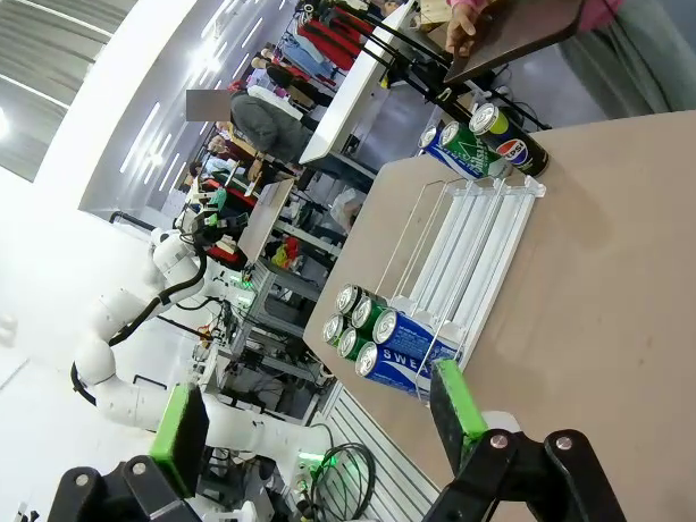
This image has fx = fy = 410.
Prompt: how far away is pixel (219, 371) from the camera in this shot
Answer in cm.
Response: 296.8 cm

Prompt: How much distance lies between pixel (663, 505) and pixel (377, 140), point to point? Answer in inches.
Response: 157.0 in

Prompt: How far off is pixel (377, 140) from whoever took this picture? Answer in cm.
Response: 397.3 cm

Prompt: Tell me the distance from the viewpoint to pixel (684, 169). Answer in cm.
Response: 37.2 cm

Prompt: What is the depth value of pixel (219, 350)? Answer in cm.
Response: 292.1 cm

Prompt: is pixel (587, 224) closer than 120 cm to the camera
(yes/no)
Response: yes

